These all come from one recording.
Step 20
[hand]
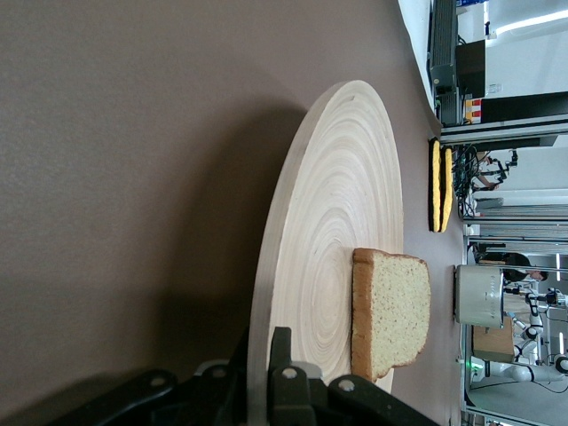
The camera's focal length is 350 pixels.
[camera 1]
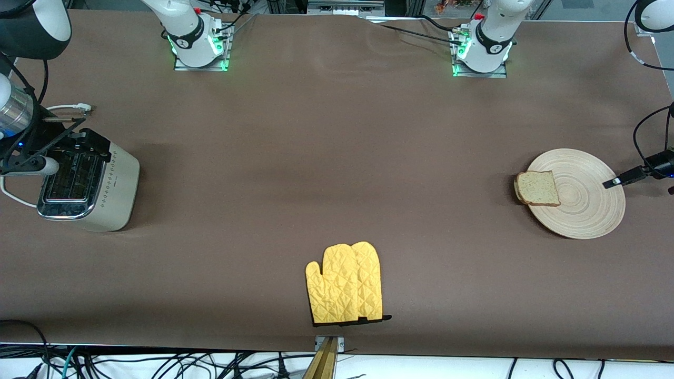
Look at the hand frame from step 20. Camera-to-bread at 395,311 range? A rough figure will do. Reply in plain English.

Around 0.32 m.

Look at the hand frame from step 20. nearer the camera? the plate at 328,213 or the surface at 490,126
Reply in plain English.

It's the plate at 328,213.

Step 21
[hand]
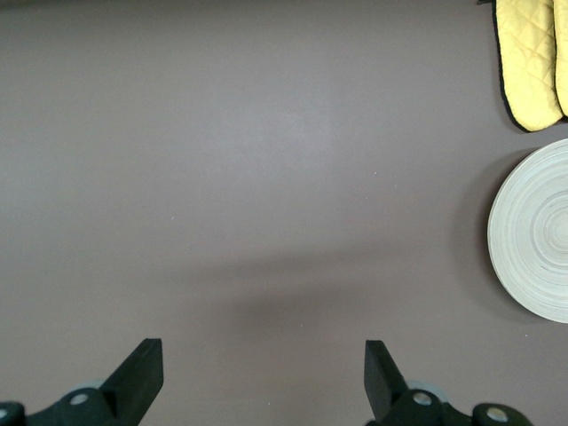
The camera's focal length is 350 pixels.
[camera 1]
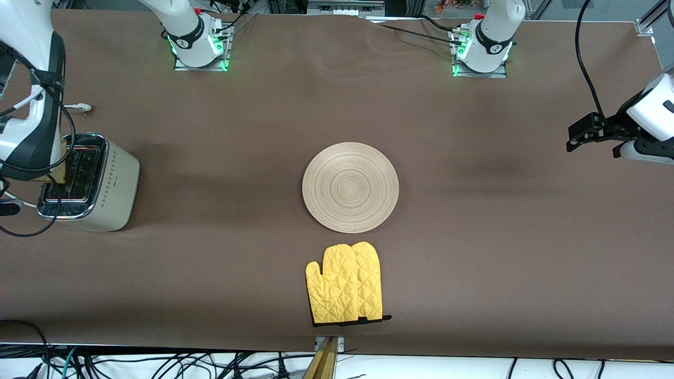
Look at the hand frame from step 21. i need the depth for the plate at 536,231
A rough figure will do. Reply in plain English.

It's 0.55 m away.

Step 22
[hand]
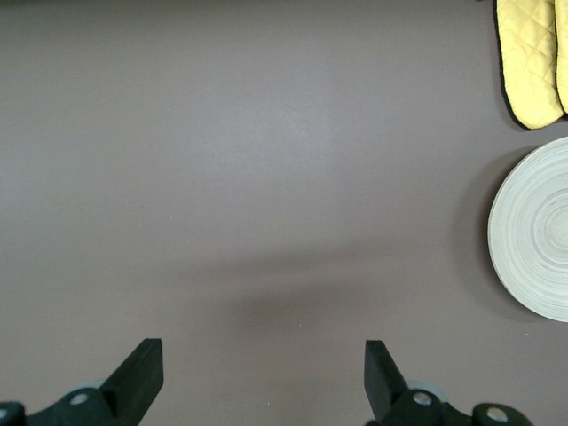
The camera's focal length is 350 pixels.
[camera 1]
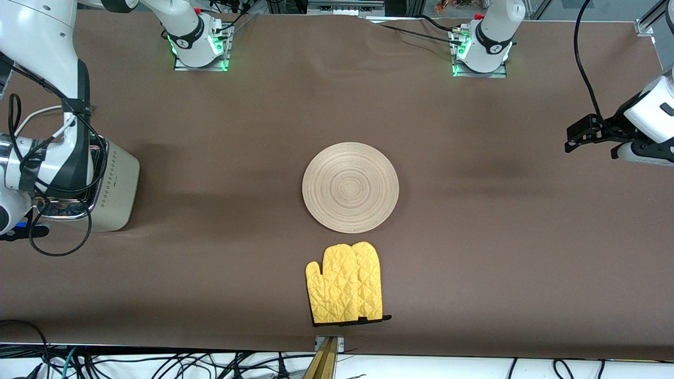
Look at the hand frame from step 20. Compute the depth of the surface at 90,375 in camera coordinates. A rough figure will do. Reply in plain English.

The surface at 90,375 sits about 0.12 m away.

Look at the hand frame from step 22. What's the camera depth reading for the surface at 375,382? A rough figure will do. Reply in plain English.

Around 0.13 m.

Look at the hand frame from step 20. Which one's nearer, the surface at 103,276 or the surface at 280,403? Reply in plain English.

That's the surface at 280,403.

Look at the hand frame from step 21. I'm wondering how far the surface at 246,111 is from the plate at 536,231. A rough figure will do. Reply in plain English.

roughly 0.51 m

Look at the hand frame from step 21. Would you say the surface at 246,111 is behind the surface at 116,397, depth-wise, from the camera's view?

Yes

